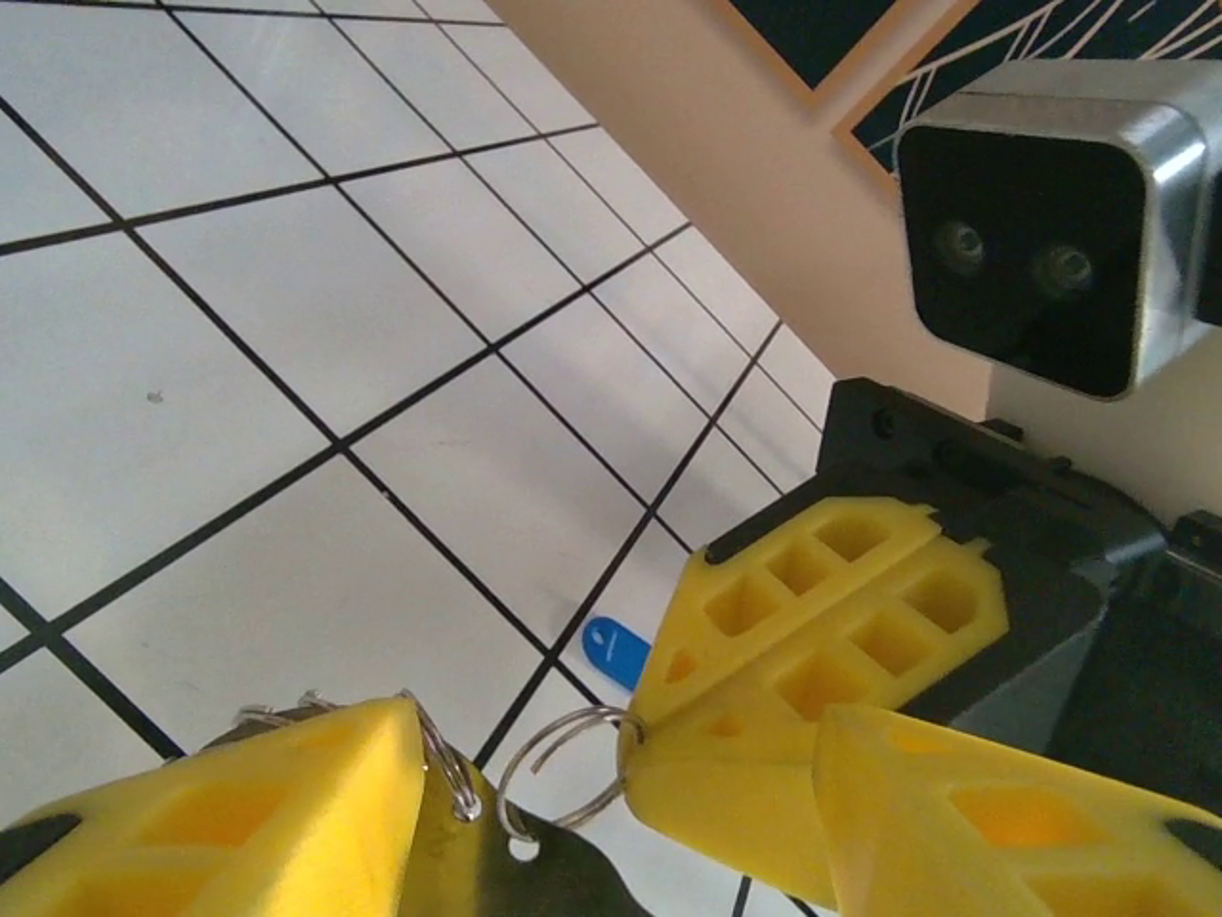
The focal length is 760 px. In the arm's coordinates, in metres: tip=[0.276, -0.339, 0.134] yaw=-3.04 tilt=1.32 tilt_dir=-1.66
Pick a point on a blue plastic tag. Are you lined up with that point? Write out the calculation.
Blue plastic tag: pixel (613, 648)
Going straight down, the gripper lands: below the picture
Offset right in the picture ≈ 0.090 m
Offset up in the picture ≈ 0.105 m
Picture right, in the arm's axes = (cos(yaw), sin(yaw)) = (cos(-3.04), sin(-3.04)) = (-0.995, -0.101)
Picture up, in the arm's axes = (-sin(yaw), cos(yaw)) = (0.101, -0.995)
Move = offset right × picture right + offset up × picture up = 0.090 × (-0.995, -0.101) + 0.105 × (0.101, -0.995) = (-0.079, -0.114) m
New position = tip + move = (0.276, -0.339) + (-0.079, -0.114) = (0.197, -0.453) m
Length of the move = √((-0.079)² + (-0.114)²) = 0.139 m
Lined up (within 0.02 m)? 0.139 ≥ 0.02, so no
